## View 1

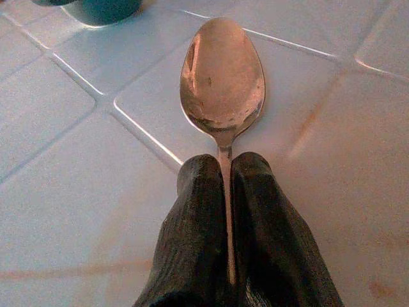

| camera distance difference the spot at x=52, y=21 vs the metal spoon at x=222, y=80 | 0.129 m |
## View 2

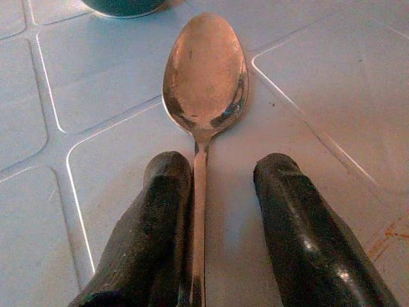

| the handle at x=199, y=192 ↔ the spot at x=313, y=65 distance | 0.101 m |
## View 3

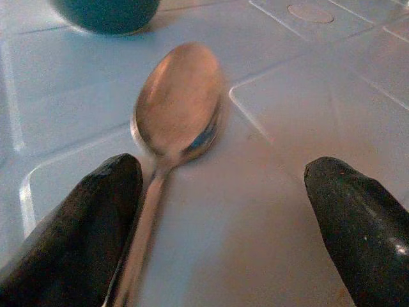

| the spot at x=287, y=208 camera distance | 0.106 m |
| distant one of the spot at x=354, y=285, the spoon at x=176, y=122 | the spoon at x=176, y=122 |
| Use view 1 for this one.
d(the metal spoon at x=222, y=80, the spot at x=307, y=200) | 0.066 m |
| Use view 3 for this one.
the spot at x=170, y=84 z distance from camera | 0.124 m |
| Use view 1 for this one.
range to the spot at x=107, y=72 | 0.174 m |
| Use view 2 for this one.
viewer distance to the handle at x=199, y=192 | 0.100 m |
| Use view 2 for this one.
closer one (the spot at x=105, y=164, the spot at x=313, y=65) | the spot at x=105, y=164 |
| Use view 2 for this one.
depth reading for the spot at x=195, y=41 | 0.134 m |
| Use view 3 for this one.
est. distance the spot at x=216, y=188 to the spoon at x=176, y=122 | 0.035 m |
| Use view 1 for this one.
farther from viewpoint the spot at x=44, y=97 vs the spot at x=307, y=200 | the spot at x=44, y=97 |
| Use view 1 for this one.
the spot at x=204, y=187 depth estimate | 0.073 m |
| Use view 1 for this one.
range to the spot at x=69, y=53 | 0.208 m |
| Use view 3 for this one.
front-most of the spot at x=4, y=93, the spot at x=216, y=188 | the spot at x=216, y=188 |
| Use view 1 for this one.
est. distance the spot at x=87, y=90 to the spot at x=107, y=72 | 0.020 m |
